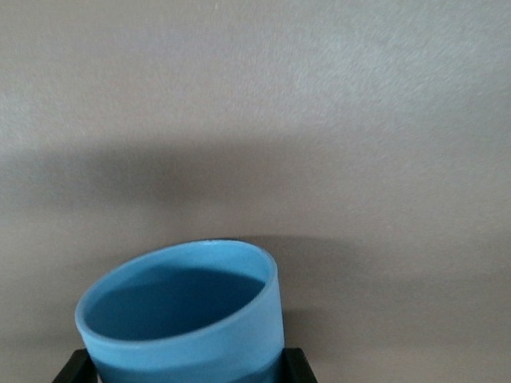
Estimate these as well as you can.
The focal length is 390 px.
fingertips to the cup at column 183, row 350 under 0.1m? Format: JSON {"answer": true}
